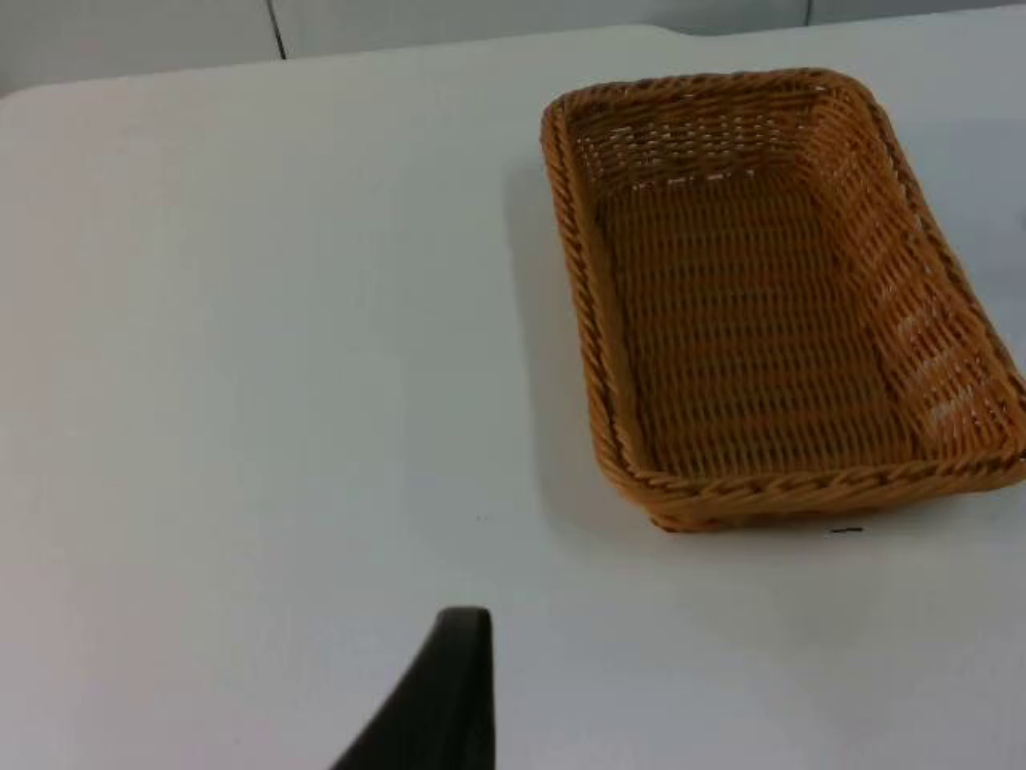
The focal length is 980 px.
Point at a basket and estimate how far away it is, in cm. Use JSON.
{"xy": [802, 490], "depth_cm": 39.9}
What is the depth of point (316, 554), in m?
0.459
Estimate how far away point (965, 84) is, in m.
0.675
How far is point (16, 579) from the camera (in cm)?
45.8
